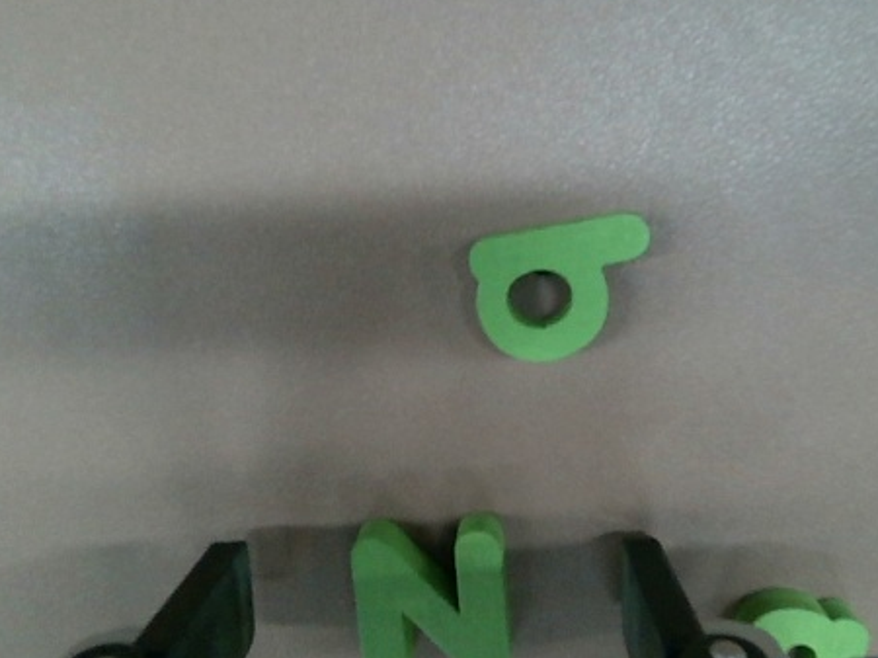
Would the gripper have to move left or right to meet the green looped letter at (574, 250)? right
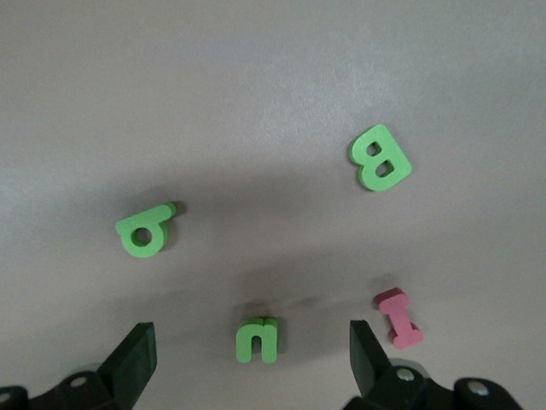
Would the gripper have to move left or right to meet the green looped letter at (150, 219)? left
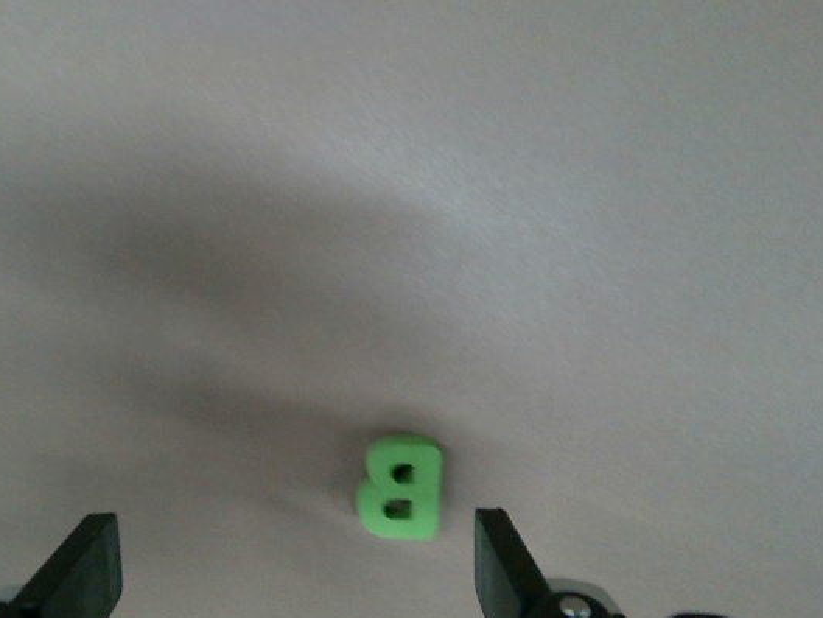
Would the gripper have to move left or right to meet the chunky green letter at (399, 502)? right
